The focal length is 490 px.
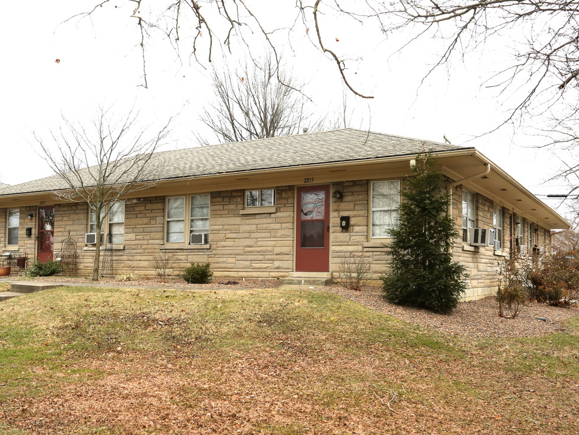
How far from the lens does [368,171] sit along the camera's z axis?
11515 mm

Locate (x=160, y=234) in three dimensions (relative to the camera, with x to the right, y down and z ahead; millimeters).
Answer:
(-3717, 496, 14195)

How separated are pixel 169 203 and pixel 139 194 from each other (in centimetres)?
101

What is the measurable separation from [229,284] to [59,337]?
521 cm

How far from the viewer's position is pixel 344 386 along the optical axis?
532 centimetres

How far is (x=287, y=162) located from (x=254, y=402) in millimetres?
7993

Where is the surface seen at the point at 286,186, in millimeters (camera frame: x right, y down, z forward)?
(-71, -773, 12548)

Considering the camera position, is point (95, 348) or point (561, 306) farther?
point (561, 306)

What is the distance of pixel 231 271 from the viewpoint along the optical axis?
13.1 m

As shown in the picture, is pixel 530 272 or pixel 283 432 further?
pixel 530 272

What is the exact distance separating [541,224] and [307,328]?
20.8m

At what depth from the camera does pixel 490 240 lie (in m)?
13.7

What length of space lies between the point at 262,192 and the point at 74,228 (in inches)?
273

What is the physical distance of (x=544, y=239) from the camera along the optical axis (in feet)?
84.6

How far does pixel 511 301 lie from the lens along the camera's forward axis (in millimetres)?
10027

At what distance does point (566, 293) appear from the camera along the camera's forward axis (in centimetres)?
1291

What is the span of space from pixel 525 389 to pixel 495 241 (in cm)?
1014

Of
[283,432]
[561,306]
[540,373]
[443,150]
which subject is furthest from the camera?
[561,306]

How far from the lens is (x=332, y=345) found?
660 cm

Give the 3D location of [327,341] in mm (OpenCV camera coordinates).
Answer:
(519, 1685, 6734)

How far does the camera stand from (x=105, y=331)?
23.5 ft

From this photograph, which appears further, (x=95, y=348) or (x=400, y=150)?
(x=400, y=150)

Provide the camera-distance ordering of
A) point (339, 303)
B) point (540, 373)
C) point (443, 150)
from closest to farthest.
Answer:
point (540, 373)
point (339, 303)
point (443, 150)
